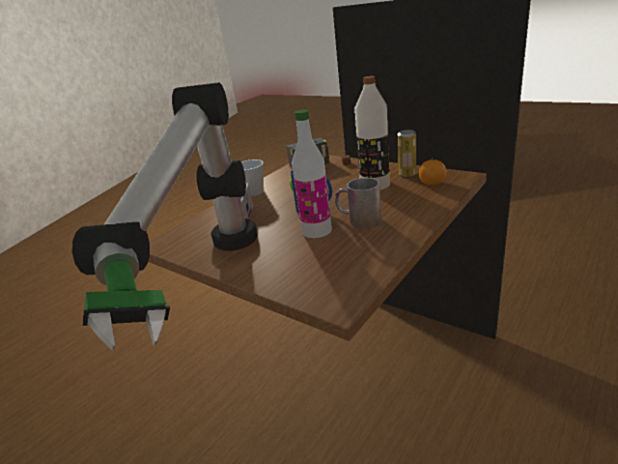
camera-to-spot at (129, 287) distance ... 26.0 inches
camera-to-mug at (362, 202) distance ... 41.8 inches
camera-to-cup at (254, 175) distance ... 52.3 inches
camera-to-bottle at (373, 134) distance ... 47.7 inches
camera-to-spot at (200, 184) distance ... 39.9 inches
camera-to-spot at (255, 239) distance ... 43.5 inches
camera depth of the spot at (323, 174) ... 40.5 inches
